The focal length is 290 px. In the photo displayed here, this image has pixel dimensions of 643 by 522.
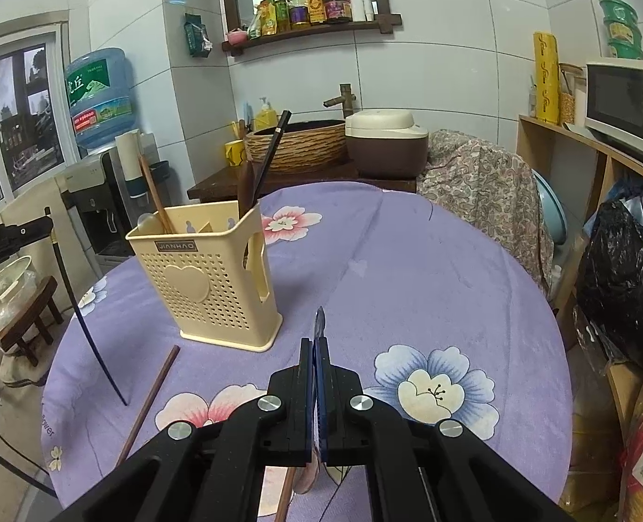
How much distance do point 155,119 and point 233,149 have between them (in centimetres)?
36.9

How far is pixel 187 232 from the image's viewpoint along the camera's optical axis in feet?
1.04

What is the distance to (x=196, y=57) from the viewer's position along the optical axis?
86.9 cm

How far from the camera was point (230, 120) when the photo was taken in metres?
1.18

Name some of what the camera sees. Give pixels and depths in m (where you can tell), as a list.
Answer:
- metal spoon (320,327)
- basket (214,280): 0.260 m
- purple flowered tablecloth (405,276): 0.396 m

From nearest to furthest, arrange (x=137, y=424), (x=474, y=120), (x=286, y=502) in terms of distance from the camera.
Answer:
(x=286, y=502), (x=137, y=424), (x=474, y=120)

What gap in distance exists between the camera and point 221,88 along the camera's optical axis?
1.07 metres

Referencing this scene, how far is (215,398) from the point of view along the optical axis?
0.26 metres

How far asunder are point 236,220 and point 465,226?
1.354 feet

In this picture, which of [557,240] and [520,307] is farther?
[557,240]

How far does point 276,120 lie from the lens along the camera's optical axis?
117.8 centimetres

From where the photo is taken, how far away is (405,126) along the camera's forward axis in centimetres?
69.4

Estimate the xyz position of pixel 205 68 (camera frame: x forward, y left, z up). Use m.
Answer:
(0.939, 0.476, 0.815)

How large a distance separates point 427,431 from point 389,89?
4.067ft

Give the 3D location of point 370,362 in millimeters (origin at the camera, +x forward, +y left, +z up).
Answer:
(285, -52, -106)

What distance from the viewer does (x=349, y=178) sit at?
0.81 m

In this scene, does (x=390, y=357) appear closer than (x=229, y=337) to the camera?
Yes

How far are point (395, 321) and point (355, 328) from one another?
0.157 ft
